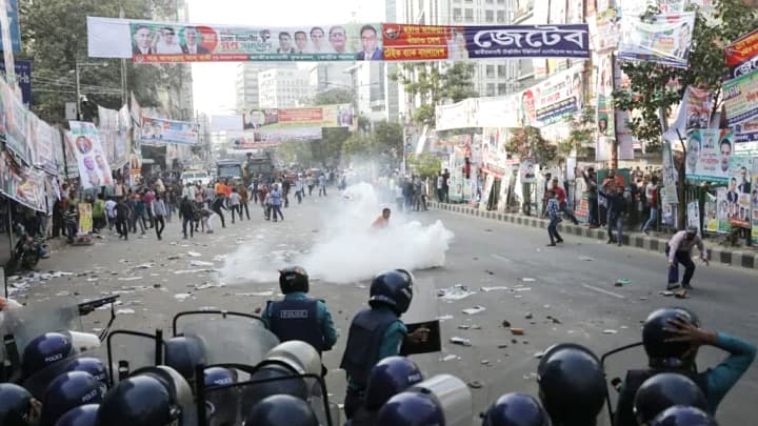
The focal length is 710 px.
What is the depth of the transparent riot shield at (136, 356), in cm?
358.6
